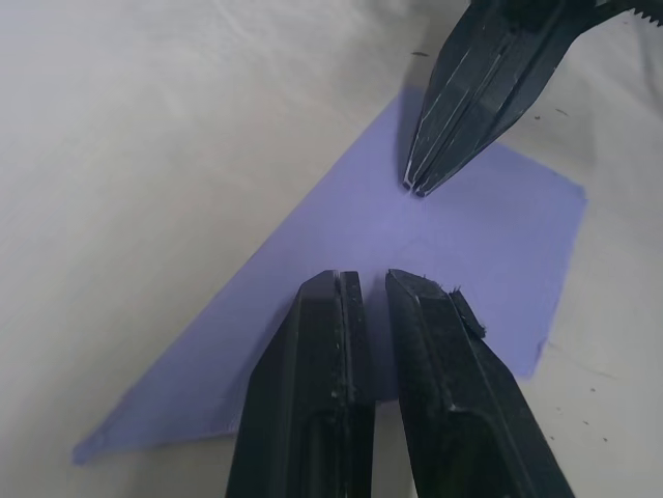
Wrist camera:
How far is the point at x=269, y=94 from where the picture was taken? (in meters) Around 0.135 meters.
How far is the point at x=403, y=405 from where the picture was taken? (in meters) Around 0.075 meters.
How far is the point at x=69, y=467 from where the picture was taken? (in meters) Around 0.078 meters.
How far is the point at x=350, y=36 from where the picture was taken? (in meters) Around 0.155 meters.
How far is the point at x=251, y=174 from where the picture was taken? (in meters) Around 0.118 meters.
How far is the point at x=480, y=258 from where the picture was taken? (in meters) Around 0.117 meters.
